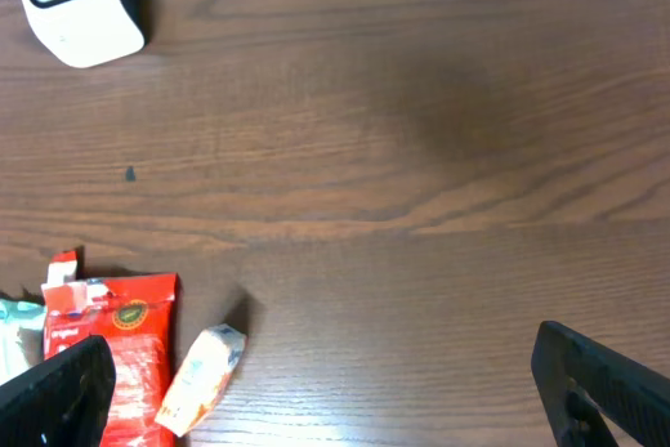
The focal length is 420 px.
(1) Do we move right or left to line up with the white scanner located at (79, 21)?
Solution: left
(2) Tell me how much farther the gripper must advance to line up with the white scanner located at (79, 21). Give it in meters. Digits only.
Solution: 0.341
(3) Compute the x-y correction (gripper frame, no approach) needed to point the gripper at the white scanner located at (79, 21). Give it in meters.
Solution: 0.215 to the left, 0.074 up
